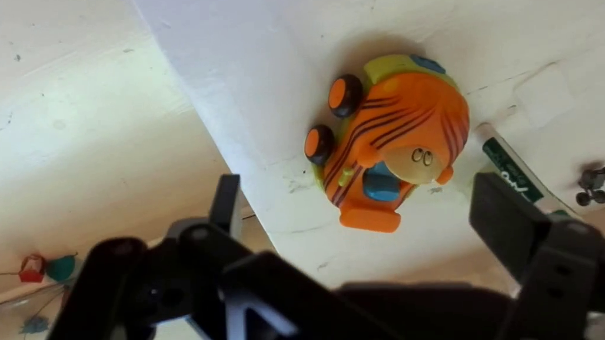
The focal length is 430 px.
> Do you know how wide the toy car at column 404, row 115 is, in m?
About 0.112 m, judging by the image.
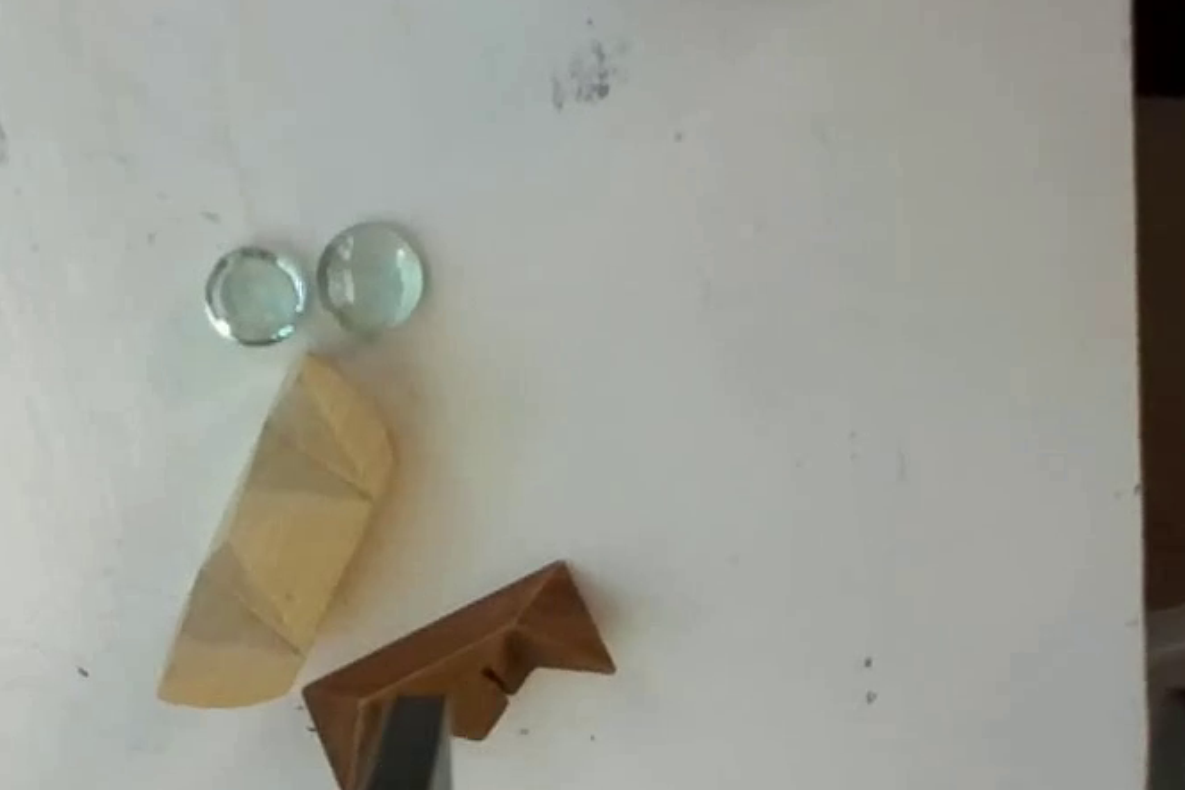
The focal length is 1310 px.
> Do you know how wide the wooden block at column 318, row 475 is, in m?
About 0.024 m, judging by the image.
